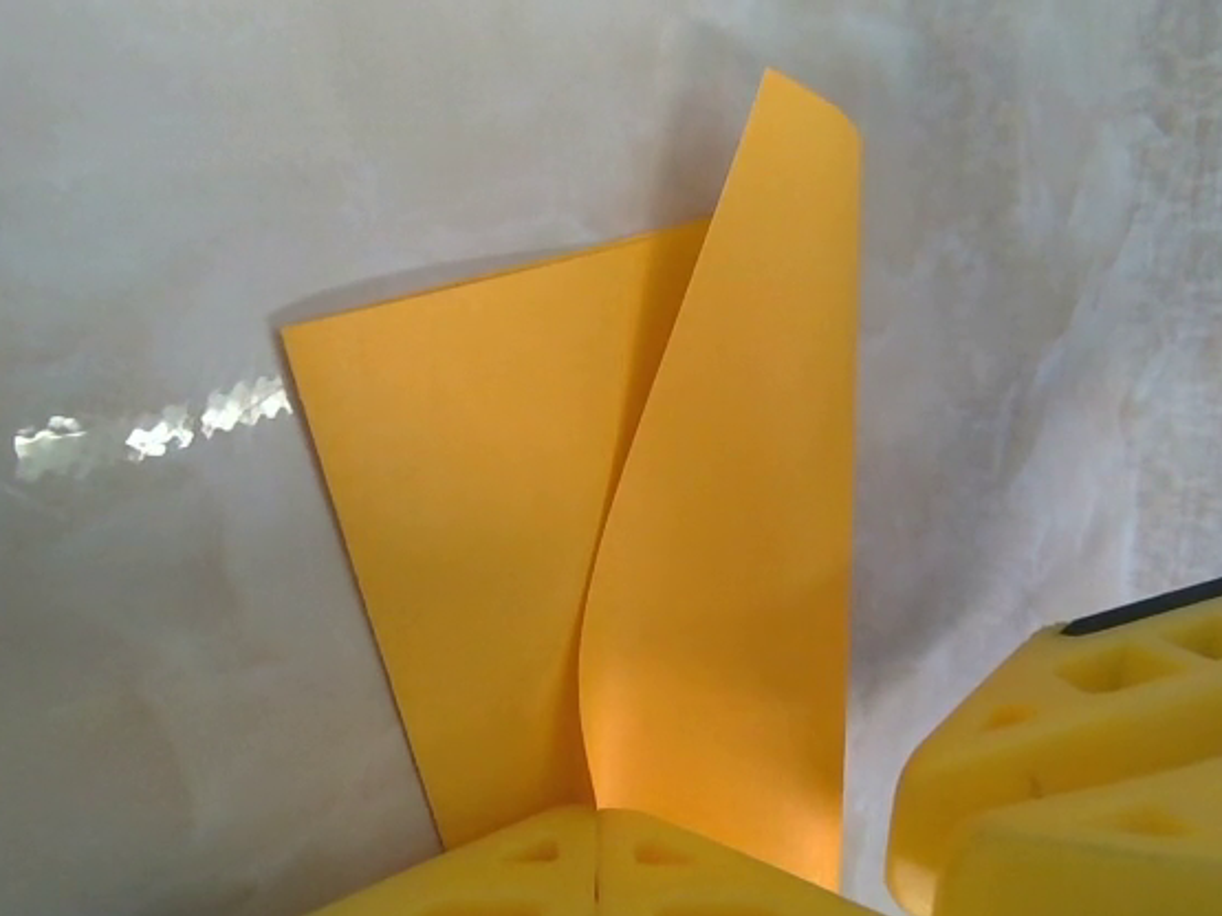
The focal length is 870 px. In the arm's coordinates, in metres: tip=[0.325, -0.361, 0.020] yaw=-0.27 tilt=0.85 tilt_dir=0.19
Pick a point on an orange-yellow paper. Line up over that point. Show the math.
Orange-yellow paper: at (657, 672)
Going straight down, the gripper lands at: (579, 842)
Offset right in the picture ≈ 0.012 m
Offset up in the picture ≈ 0.018 m
Picture right, in the arm's axes = (cos(yaw), sin(yaw)) = (cos(-0.27), sin(-0.27)) = (0.964, -0.267)
Picture up, in the arm's axes = (-sin(yaw), cos(yaw)) = (0.267, 0.964)
Move = offset right × picture right + offset up × picture up = 0.012 × (0.964, -0.267) + 0.018 × (0.267, 0.964) = (0.016, 0.014) m
Goal = tip + move = (0.325, -0.361) + (0.016, 0.014) = (0.341, -0.347) m
Length of the move = √(0.016² + 0.014²) = 0.021 m
Lined up before moving (within 0.02 m)? 0.021 ≥ 0.02, so no
